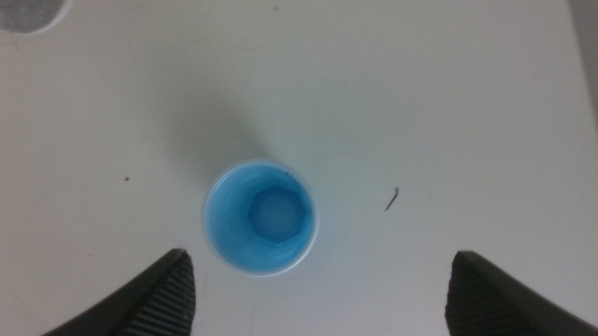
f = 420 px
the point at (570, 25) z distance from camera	0.33 m
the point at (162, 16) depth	0.37 m
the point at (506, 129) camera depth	0.33 m
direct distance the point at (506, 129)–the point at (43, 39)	0.40 m
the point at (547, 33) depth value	0.33 m
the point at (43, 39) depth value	0.37 m
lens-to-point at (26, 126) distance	0.37 m
